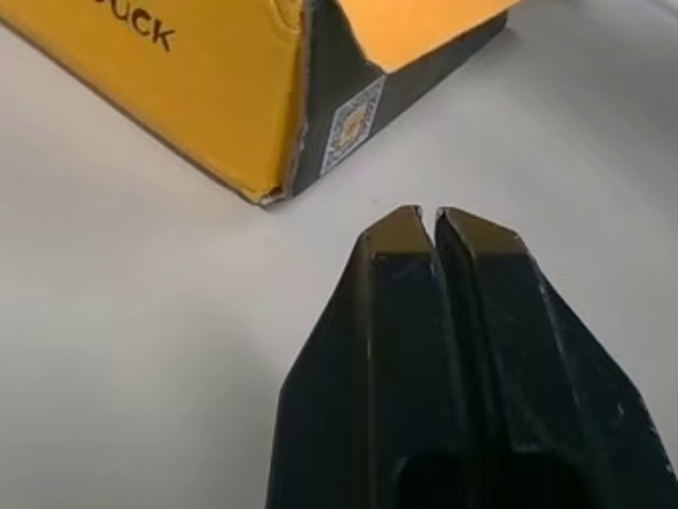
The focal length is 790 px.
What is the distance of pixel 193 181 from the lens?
0.212 m

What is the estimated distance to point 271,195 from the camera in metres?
0.208

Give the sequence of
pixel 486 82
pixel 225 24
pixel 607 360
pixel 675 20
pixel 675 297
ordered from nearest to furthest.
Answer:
pixel 607 360 < pixel 225 24 < pixel 675 297 < pixel 486 82 < pixel 675 20

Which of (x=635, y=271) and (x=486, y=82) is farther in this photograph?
(x=486, y=82)

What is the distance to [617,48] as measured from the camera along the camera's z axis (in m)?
0.303

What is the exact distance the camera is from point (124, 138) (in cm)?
21.6

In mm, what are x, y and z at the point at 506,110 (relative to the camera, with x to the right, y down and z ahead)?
(57, -49, 262)

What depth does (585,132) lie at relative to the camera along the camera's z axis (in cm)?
26.2

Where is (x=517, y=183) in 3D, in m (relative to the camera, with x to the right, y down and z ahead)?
(0.055, -0.022, 0.239)

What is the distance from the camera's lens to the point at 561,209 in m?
0.235

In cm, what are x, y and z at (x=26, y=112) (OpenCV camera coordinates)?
(-8.5, -3.9, 21.4)

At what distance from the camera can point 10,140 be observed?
20.8 cm

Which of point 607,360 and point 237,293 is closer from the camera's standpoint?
point 607,360

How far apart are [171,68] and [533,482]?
159 millimetres

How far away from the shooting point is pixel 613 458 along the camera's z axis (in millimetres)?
62

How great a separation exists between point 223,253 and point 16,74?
8.4 centimetres

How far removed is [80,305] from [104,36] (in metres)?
0.073

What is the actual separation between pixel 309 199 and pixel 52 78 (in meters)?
0.082

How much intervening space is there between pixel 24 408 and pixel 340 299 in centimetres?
11.0

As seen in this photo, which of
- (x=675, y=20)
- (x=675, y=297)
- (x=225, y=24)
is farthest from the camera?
(x=675, y=20)

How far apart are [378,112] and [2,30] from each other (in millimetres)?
114

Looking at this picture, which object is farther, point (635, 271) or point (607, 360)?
point (635, 271)

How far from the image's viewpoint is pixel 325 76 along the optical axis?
18.3cm
